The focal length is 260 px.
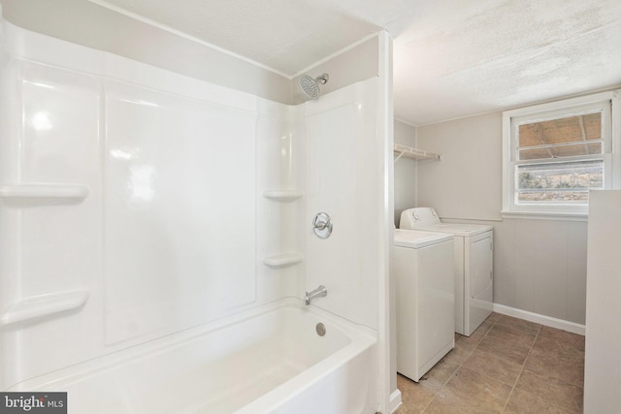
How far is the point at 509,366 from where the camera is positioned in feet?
6.42

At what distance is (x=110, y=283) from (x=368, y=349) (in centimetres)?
138

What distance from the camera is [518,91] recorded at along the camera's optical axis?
2283mm

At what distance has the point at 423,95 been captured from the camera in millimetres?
2416

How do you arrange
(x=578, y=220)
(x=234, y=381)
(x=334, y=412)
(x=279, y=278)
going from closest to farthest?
(x=334, y=412)
(x=234, y=381)
(x=279, y=278)
(x=578, y=220)

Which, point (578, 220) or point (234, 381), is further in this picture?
point (578, 220)

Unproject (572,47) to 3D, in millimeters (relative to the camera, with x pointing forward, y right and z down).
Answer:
(1599, 1615, -979)

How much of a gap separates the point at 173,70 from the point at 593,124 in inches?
136

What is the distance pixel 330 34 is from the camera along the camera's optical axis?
1501 mm

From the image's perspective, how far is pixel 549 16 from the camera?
1334 mm

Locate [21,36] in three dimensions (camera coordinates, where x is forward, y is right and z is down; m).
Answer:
(1.07, -1.19, -0.70)

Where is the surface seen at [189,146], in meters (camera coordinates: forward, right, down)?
(1.50, -0.70, -0.35)

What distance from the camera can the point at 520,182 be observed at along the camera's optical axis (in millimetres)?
2744

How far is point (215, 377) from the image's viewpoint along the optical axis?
155cm

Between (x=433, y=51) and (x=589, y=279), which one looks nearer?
(x=589, y=279)

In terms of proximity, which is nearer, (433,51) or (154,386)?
(154,386)

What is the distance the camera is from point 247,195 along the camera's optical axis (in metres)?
1.75

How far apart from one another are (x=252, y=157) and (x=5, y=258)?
1.23m

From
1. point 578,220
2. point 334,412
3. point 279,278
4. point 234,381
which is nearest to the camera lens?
point 334,412

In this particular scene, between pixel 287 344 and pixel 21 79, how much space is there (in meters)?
2.00

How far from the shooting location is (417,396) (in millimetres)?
1686

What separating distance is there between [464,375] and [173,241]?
7.11ft

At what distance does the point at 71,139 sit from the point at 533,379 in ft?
10.1
